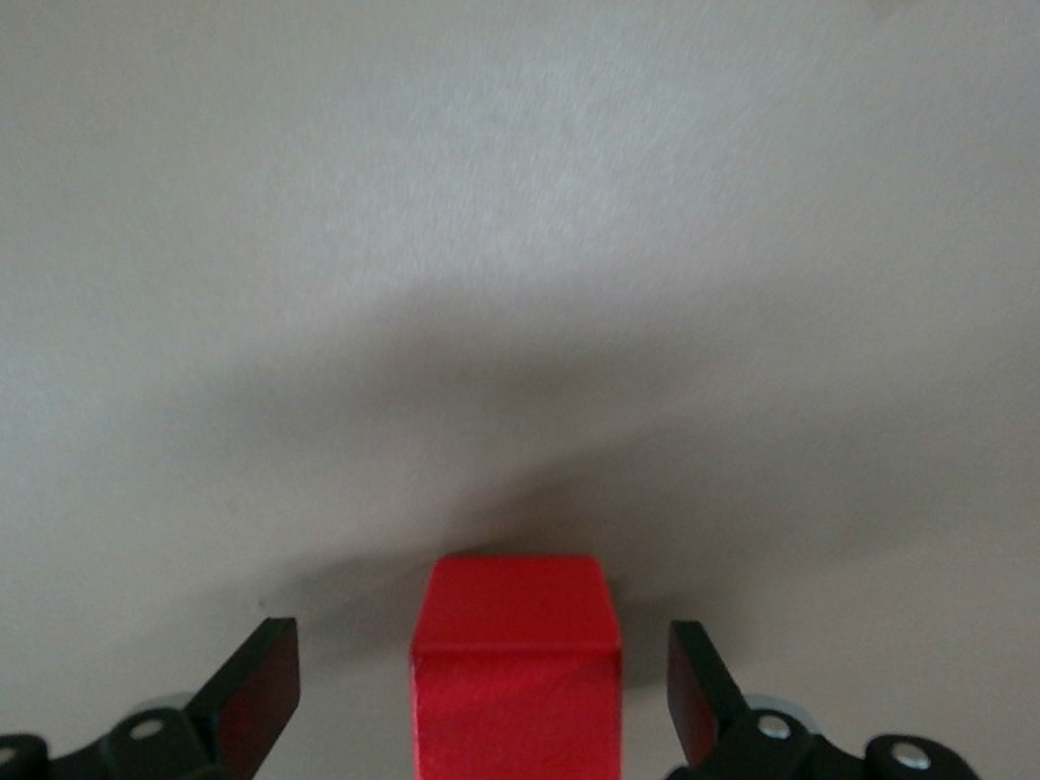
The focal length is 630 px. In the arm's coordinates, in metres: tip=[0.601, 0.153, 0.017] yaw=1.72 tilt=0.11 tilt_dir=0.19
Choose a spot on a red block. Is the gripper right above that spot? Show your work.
Red block: pixel (515, 667)
Where the gripper would land: (485, 635)
Offset right in the picture ≈ 0.008 m
Offset up in the picture ≈ 0.009 m (measured in the arm's xy plane; from this camera angle, the point appears below the landing spot)
Picture right, in the arm's axes = (cos(yaw), sin(yaw)) = (cos(1.72), sin(1.72)) = (-0.149, 0.989)
Picture up, in the arm's axes = (-sin(yaw), cos(yaw)) = (-0.989, -0.149)
Move = offset right × picture right + offset up × picture up = 0.008 × (-0.149, 0.989) + 0.009 × (-0.989, -0.149) = (-0.010, 0.007) m
New position = tip + move = (0.601, 0.153) + (-0.010, 0.007) = (0.591, 0.160) m
Length of the move = √((-0.010)² + 0.007²) = 0.012 m
Lined up (within 0.02 m)? 0.012 < 0.02, so yes
